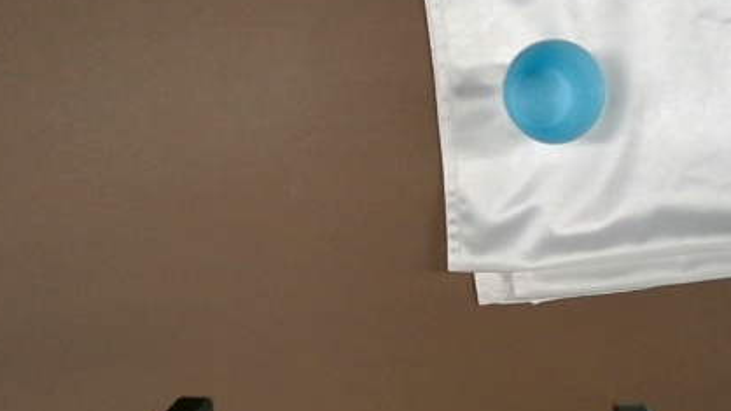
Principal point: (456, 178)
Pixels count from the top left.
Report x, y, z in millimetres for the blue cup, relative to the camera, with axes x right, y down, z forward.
(68, -61, 479)
